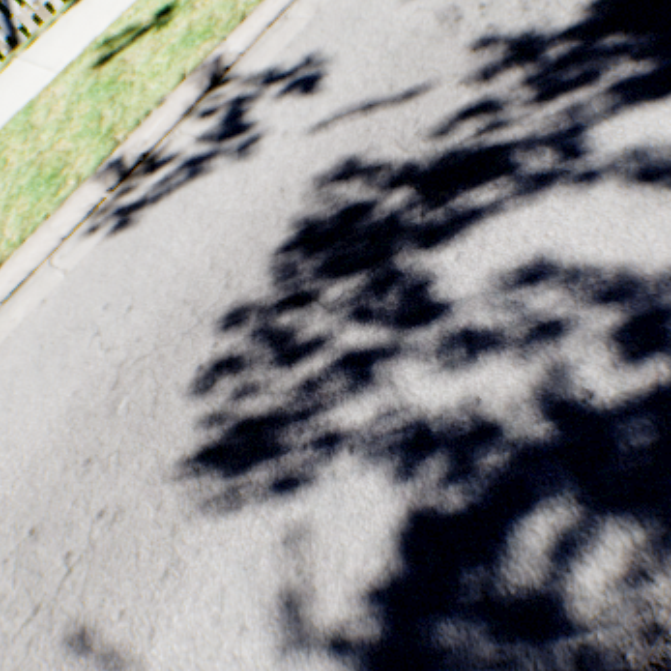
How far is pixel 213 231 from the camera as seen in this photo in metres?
3.92

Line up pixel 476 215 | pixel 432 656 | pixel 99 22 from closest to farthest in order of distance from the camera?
pixel 432 656 → pixel 476 215 → pixel 99 22

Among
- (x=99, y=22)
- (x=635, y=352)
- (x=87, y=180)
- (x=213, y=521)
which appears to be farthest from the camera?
(x=99, y=22)

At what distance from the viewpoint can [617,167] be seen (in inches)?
110

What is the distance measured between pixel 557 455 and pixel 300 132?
274 cm

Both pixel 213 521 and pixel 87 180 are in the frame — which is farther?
pixel 87 180

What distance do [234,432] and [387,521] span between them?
936 millimetres

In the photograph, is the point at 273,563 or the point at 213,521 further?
the point at 213,521

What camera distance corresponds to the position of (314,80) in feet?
14.1

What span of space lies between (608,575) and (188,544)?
1749 millimetres

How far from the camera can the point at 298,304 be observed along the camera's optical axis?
3260mm

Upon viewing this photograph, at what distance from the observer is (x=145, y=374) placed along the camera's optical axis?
352cm

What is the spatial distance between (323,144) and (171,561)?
2534mm

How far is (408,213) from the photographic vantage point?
324cm

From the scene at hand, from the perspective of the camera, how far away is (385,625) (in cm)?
224

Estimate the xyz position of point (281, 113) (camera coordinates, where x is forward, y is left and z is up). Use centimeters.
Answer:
(428, 36, 154)

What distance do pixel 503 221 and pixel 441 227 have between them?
0.32 metres

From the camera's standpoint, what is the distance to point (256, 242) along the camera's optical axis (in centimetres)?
368

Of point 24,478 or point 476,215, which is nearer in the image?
point 476,215

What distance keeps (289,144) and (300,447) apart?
216cm

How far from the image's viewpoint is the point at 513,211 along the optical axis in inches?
115

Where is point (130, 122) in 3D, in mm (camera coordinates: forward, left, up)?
(4911, 1577, 1663)

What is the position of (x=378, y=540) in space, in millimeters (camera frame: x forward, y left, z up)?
(2416, -173, -793)
